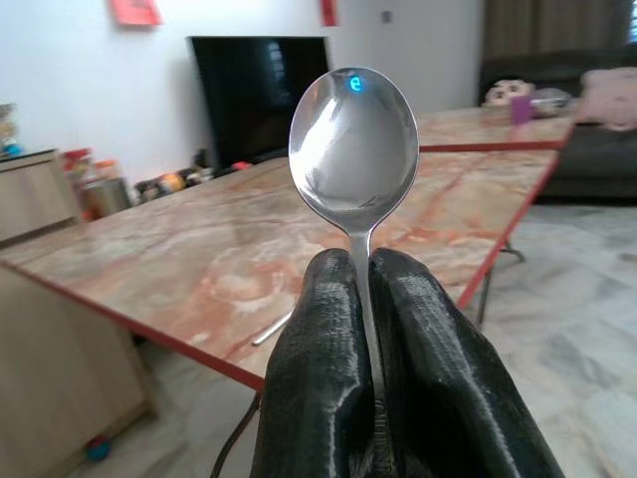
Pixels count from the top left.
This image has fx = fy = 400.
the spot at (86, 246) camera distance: 750 millimeters.
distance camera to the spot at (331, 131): 126 millimeters.
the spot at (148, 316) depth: 439 millimeters.
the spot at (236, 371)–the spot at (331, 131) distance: 264 millimeters.
